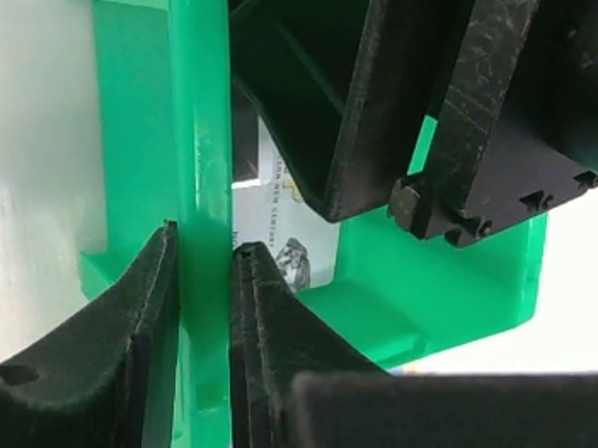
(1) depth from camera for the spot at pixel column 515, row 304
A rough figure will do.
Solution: 8 in
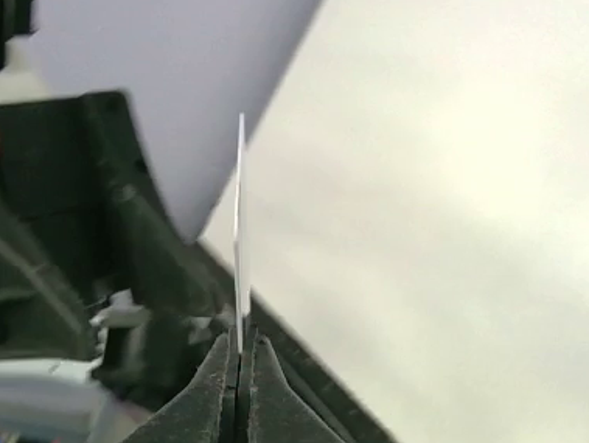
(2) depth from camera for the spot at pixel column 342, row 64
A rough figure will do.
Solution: 27 in
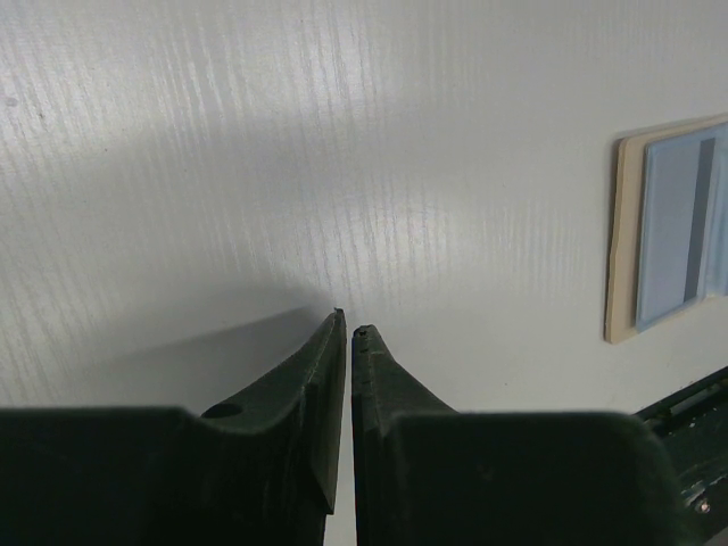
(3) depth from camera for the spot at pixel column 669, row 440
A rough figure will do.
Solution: 11 in
